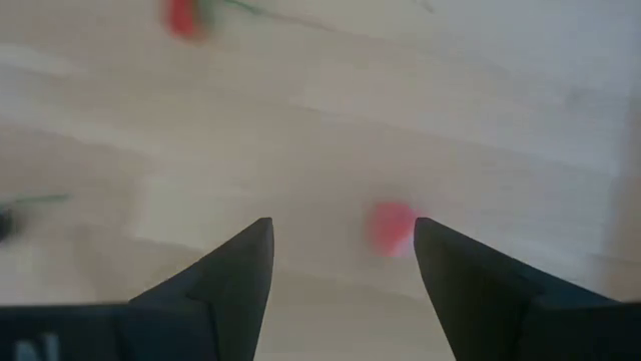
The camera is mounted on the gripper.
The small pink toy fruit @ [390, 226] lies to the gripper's right.
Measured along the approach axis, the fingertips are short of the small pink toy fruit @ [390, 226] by 2.9 inches.
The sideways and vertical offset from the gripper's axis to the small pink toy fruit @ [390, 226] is 1.2 inches to the right and 1.4 inches down.
